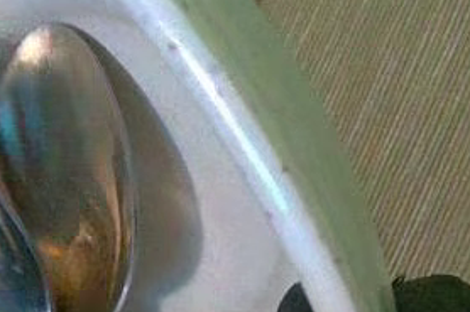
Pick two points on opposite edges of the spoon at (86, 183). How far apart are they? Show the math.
True size ≈ 2.3 cm
Edges: (14, 205), (131, 170)
Size in the image = sqrt((131 - 14)^2 + (205 - 170)^2) = 122 px
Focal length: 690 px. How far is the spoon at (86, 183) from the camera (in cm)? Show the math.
Depth = focal length * true size / size in the image = 690 * 2.3 / 122 = 13.0 cm
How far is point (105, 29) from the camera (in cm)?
11.2
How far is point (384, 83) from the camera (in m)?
0.15
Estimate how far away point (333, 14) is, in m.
0.16
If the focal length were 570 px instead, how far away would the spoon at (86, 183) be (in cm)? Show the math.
Depth = focal length * true size / size in the image = 570 * 2.3 / 122 = 10.7 cm
